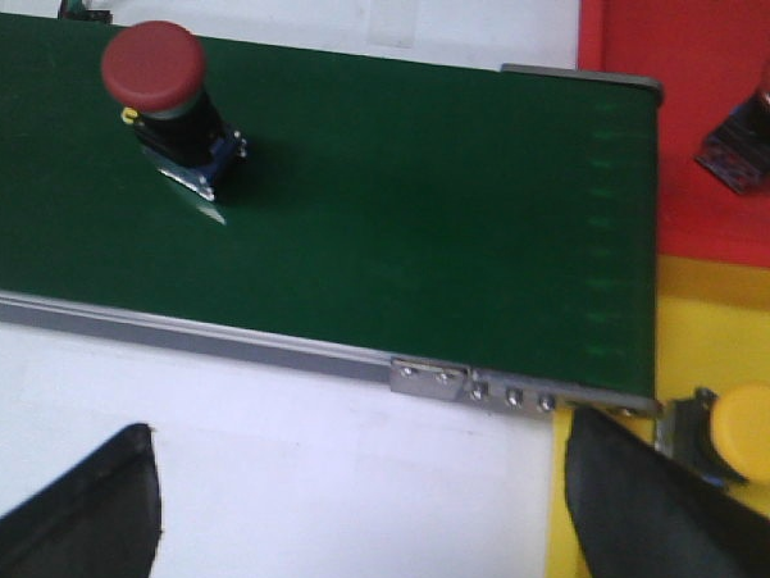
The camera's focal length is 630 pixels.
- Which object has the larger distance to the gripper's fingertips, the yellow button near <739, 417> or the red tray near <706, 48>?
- The red tray.
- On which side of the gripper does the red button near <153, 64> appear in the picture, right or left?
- Left.
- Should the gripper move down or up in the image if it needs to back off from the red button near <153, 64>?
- Down.
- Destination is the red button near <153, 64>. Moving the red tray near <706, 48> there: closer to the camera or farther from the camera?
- Closer.
